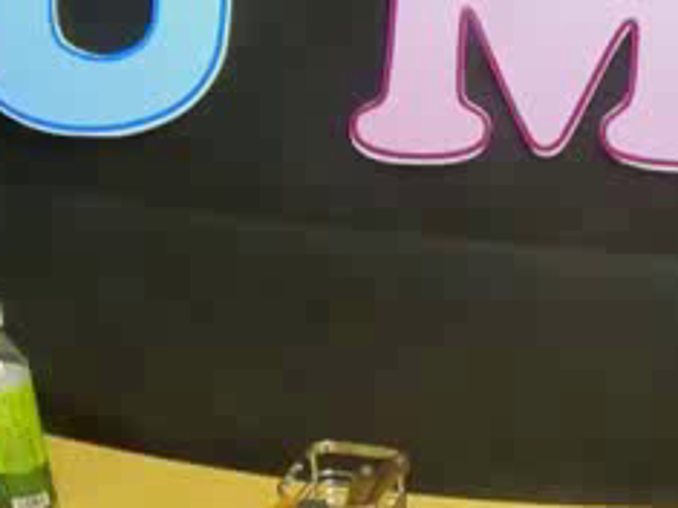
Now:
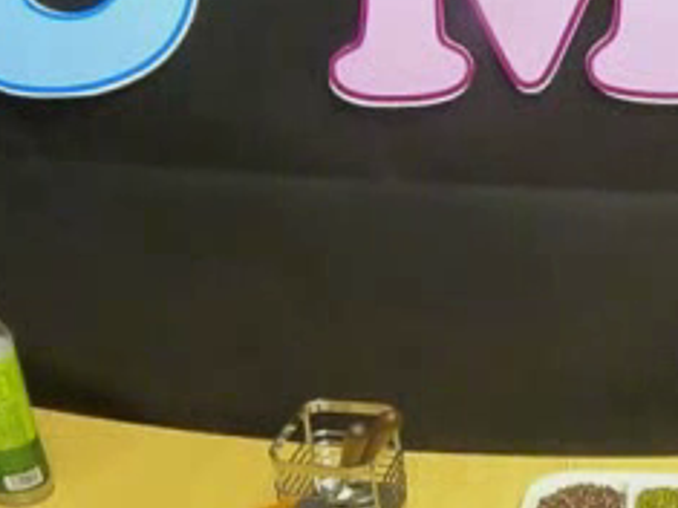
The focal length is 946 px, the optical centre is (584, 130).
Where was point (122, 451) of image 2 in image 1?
[128, 477]
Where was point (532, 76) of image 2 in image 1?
[547, 140]
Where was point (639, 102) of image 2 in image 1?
[649, 169]
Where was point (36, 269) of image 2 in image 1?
[51, 299]
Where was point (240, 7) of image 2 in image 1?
[267, 58]
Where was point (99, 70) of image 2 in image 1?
[126, 112]
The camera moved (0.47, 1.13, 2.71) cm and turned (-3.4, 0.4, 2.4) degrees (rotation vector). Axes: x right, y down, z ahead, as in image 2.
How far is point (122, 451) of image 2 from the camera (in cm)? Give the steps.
Match in image 1: (128, 477)
Lens distortion: too large to triangulate
Estimated depth: about 72.3 cm
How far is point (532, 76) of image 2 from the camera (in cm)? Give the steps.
Match in image 1: (547, 140)
Lens distortion: too large to triangulate
Estimated depth: about 76.5 cm
